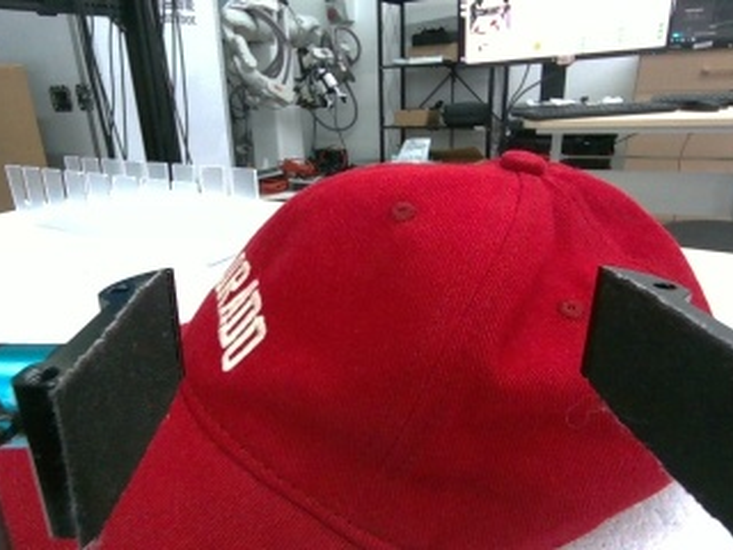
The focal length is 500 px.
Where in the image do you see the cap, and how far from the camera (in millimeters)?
(418, 344), 134 millimeters

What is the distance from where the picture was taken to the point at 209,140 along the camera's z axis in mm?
2629

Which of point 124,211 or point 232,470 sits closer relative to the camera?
point 232,470

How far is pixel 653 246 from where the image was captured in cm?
17.9

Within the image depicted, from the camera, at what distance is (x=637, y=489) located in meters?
0.137

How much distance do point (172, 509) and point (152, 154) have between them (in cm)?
157.4

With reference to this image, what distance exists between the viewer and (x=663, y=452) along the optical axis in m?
0.082

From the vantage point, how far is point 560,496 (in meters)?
0.131

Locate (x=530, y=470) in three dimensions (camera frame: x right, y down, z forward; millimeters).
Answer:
(41, 50, 130)

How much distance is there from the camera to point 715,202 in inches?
69.36

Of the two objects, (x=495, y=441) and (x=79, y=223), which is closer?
(x=495, y=441)

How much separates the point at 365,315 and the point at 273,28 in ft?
10.384

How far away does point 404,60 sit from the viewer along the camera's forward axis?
10.152 feet

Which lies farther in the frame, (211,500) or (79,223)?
(79,223)

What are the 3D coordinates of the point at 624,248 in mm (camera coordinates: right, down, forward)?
(88, -9, 176)

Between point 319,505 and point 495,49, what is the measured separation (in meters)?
1.828

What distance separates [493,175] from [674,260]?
0.222 feet

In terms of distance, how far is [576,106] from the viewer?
1540mm
